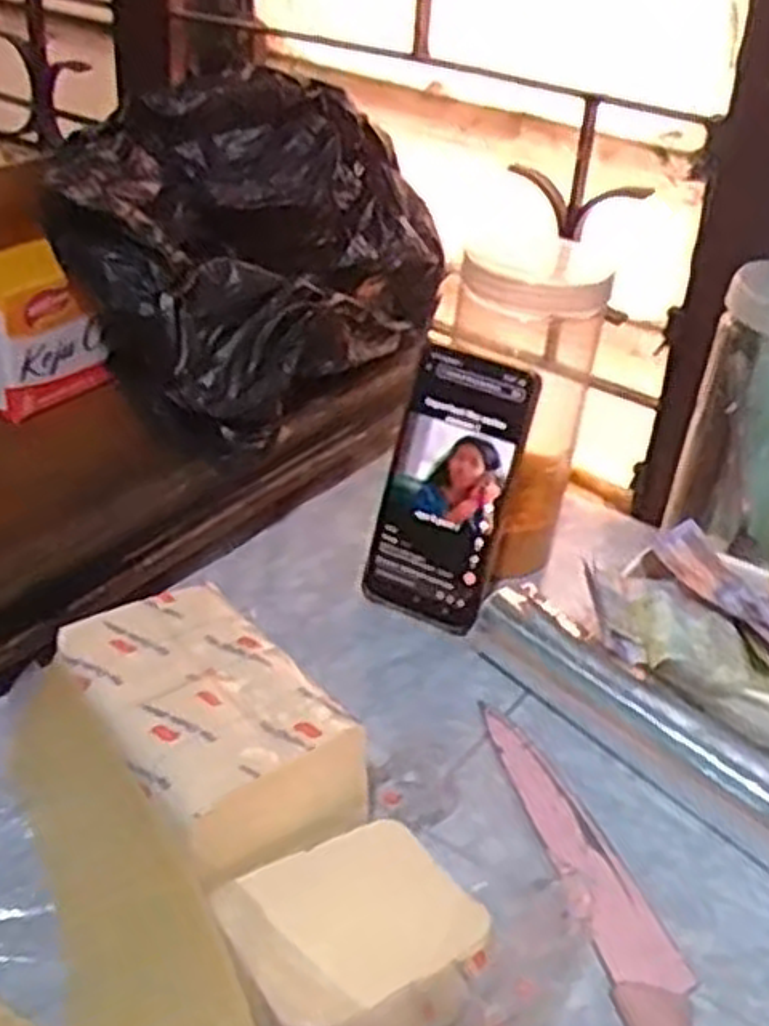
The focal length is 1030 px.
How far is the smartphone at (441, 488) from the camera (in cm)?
62.1
